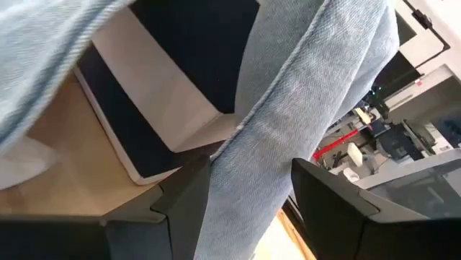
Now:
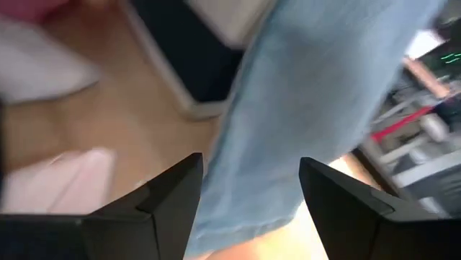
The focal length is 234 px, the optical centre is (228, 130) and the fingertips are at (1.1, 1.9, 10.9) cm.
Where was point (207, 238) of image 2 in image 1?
out of view
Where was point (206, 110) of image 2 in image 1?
[152, 179]
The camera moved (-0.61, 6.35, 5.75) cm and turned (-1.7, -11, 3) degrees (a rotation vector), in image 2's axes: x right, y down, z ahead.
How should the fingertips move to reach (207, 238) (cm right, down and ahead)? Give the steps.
Match in image 1: out of view, so can't triangulate
Depth ≈ 16.0 cm
Right of the camera = (x − centre x) × depth / focal length = (207 − 228) × 16.0 / 234 = -1.4 cm
Down from the camera = (y − centre y) × depth / focal length = (238 − 130) × 16.0 / 234 = 7.4 cm
From the fingertips = (right, down, depth) − fingertips = (-1.4, 7.4, 16.0) − (1.1, 1.9, 10.9) = (-2.5, 5.5, 5.1) cm
Between the fingers? no
